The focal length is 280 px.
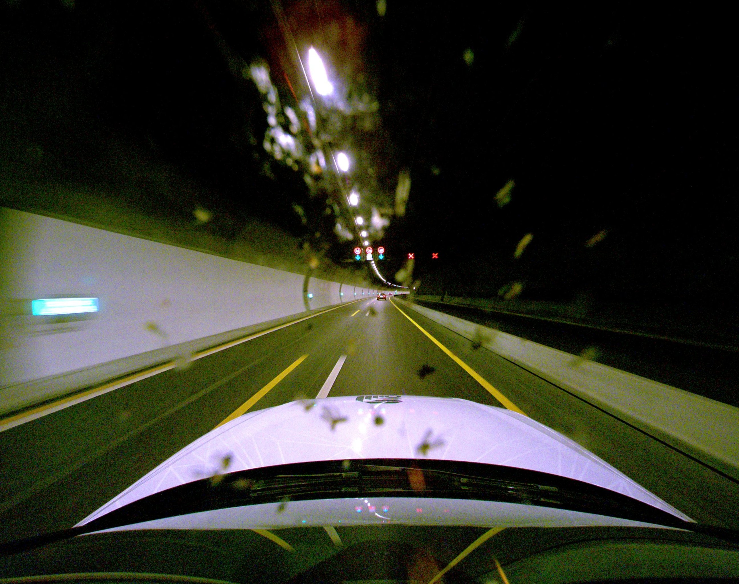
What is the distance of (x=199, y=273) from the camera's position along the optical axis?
997 cm

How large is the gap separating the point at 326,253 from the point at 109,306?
19.2 metres

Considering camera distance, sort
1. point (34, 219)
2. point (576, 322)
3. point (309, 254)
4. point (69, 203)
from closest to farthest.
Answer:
point (34, 219) → point (69, 203) → point (576, 322) → point (309, 254)

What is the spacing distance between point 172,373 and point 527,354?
22.6ft

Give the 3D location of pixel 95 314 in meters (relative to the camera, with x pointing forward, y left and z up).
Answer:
(6.32, 6.38, -0.55)

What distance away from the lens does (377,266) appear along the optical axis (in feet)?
213

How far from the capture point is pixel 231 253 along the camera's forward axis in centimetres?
1163

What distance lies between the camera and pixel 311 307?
25.4m

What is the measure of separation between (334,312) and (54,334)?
1718 cm

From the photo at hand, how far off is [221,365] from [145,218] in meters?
4.49

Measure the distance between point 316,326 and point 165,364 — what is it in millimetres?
6907

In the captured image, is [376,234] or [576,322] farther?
[376,234]

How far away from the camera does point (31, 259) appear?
16.9ft

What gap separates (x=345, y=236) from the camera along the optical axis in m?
25.4

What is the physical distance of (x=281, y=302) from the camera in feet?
59.8

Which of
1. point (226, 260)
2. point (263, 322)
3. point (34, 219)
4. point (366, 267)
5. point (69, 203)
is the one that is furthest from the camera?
point (366, 267)

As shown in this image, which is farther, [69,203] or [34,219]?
[69,203]

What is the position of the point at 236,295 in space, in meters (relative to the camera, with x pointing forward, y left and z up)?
(12.66, 6.32, -0.22)

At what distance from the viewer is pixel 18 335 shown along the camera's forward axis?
4.94 meters

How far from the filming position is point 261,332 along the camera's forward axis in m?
10.9

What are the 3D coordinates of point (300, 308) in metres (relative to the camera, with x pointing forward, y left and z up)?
(21.92, 5.90, -1.46)

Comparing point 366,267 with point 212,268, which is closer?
point 212,268

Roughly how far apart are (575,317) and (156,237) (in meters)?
17.5
